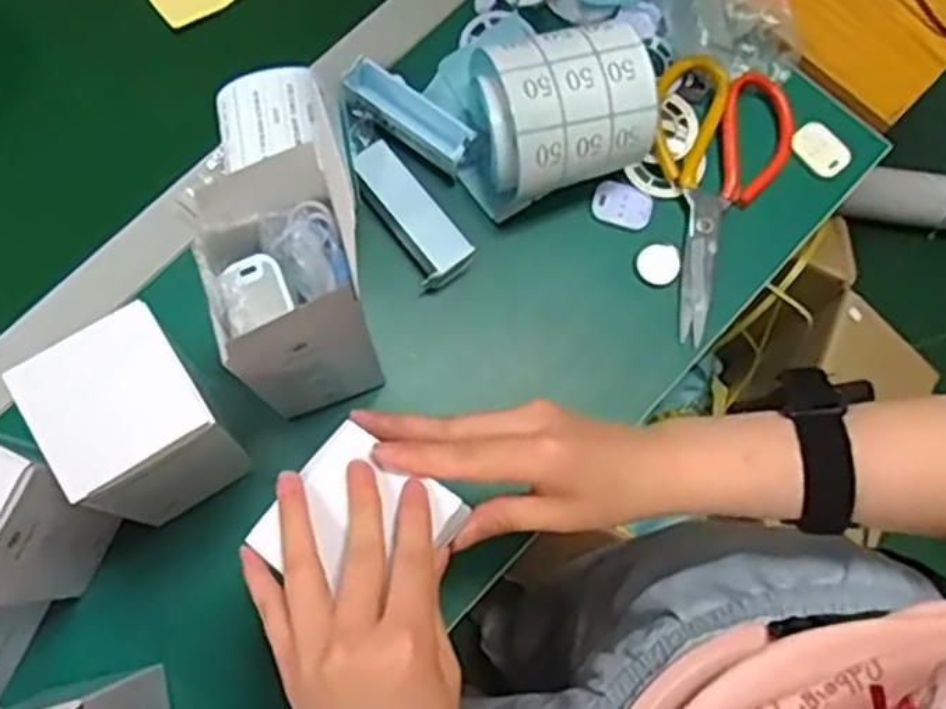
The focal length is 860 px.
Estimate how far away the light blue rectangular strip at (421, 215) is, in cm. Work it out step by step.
Edges: (366, 147), (455, 277)
Actual span: about 10.7 cm
Apparent span = sqrt((455 - 366)^2 + (277 - 147)^2) = 158 px
Distance from the camera = focal length * actual span / apparent span = 860 * 10.7 / 158 = 58.2 cm
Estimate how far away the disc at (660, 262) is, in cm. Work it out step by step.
Edges: (634, 265), (680, 265)
Actual span: about 3.2 cm
Apparent span = 680 - 634 = 46 px
Distance from the camera = focal length * actual span / apparent span = 860 * 3.2 / 46 = 59.8 cm
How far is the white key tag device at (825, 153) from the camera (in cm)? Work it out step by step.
Edges: (798, 128), (841, 171)
Actual span: about 4.3 cm
Apparent span = sqrt((841 - 798)^2 + (171 - 128)^2) = 61 px
Distance from the camera = focal length * actual span / apparent span = 860 * 4.3 / 61 = 60.6 cm
